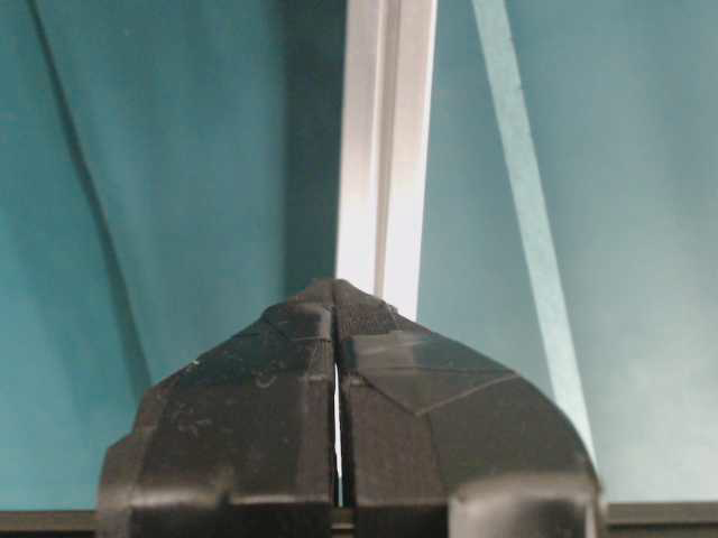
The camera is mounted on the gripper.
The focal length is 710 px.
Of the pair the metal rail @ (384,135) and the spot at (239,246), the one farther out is the spot at (239,246).
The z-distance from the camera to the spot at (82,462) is 36 centimetres.
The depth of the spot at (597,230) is 31 centimetres.
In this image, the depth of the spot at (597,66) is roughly 30 centimetres.
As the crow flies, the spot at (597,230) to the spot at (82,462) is 27 centimetres.
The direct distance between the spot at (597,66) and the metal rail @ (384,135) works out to 10 centimetres.
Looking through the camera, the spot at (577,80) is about 30 centimetres away.
